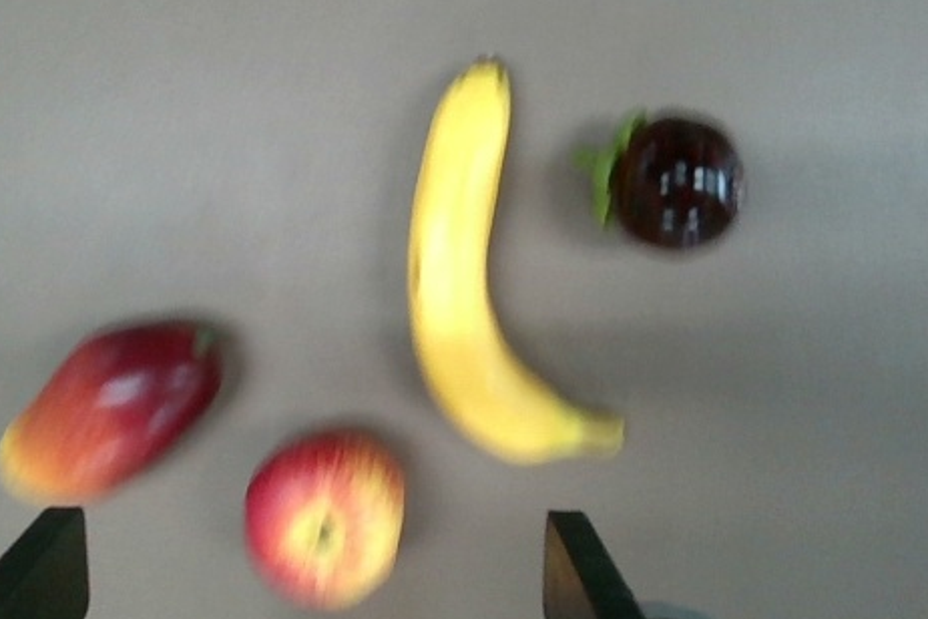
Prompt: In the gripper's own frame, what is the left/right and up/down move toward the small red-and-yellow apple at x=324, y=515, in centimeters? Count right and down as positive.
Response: -0.7, 6.6

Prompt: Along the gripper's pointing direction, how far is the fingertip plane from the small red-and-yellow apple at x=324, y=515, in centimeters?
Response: 16.9

